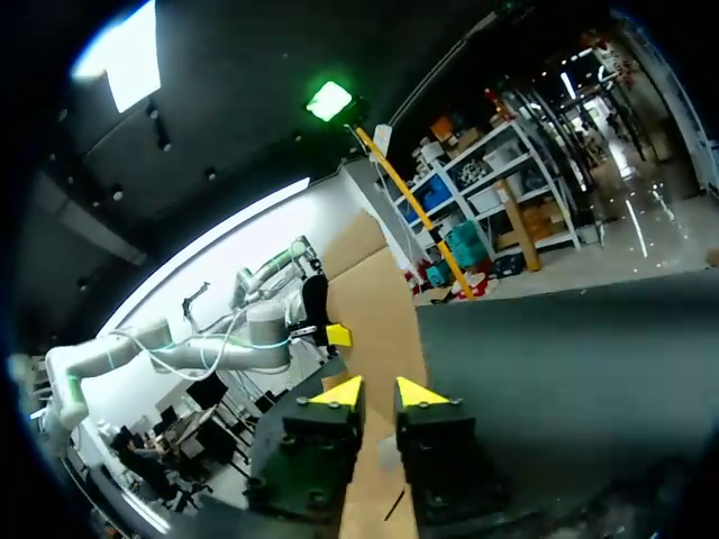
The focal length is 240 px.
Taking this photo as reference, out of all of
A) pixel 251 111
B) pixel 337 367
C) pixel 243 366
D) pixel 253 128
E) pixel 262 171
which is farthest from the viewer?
pixel 262 171

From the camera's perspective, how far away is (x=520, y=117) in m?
1.513

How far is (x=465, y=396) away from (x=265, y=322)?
43.7 cm

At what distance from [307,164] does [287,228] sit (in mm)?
1162

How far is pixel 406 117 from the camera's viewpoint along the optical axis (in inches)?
111.81

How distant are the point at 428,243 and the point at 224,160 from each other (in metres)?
3.318

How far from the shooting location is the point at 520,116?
60.06 inches

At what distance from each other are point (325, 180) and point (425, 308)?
139.88 inches

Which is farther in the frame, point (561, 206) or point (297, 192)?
point (297, 192)

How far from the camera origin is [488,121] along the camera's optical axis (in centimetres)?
170.7

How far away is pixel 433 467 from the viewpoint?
0.052 m

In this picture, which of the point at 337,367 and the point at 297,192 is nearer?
the point at 337,367

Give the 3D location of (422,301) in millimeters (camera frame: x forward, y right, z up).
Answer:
(3269, 660, -184)

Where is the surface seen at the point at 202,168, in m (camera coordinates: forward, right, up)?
(2.214, -2.323, 1.604)

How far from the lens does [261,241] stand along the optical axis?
10.101 ft

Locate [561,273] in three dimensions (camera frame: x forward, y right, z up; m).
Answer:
(1.637, 1.664, 0.136)

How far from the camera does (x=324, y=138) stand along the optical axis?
3.319 metres

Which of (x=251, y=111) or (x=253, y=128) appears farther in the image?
(x=253, y=128)

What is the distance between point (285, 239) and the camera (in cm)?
322.6

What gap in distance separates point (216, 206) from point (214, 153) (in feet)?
2.960

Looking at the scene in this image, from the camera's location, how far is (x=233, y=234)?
2.919 metres

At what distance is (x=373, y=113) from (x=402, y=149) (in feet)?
2.791

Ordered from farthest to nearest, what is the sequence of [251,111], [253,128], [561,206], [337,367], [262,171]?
1. [262,171]
2. [253,128]
3. [251,111]
4. [561,206]
5. [337,367]
